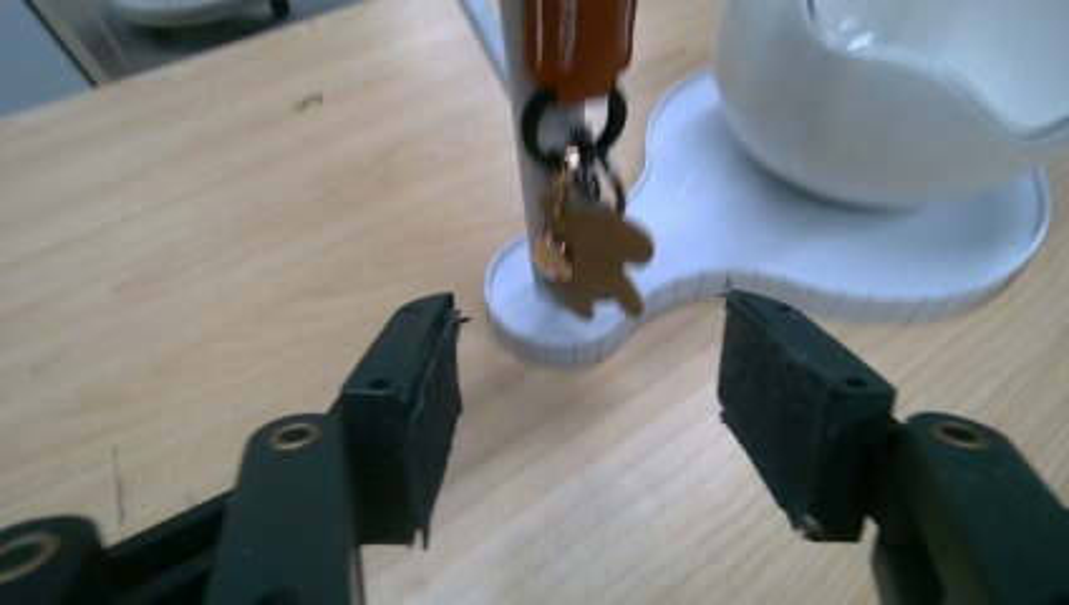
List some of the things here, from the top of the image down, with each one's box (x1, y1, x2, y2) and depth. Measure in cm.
- brown leather keychain: [524, 0, 635, 103]; 12.9 cm
- white ceramic cup: [716, 0, 1069, 209]; 16.7 cm
- white mug tree stand: [484, 71, 1051, 368]; 22.9 cm
- brown leather keychain: [532, 144, 653, 318]; 15.6 cm

